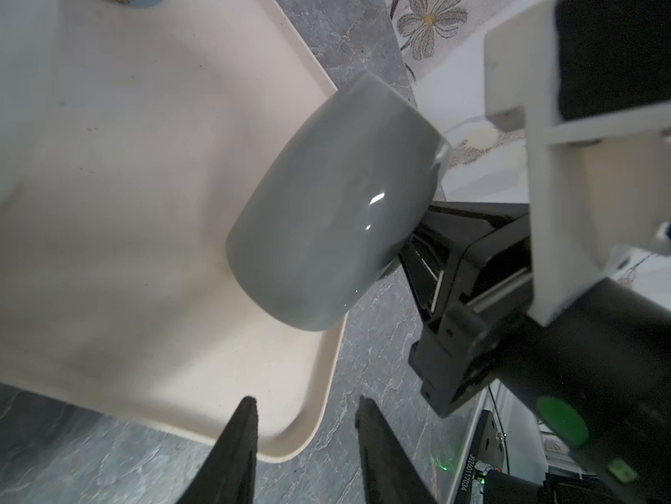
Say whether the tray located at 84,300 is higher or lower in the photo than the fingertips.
Higher.

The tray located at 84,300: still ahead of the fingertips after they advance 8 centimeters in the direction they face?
Nope.

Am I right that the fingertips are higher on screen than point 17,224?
Nope.

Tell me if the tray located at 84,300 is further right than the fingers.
Nope.

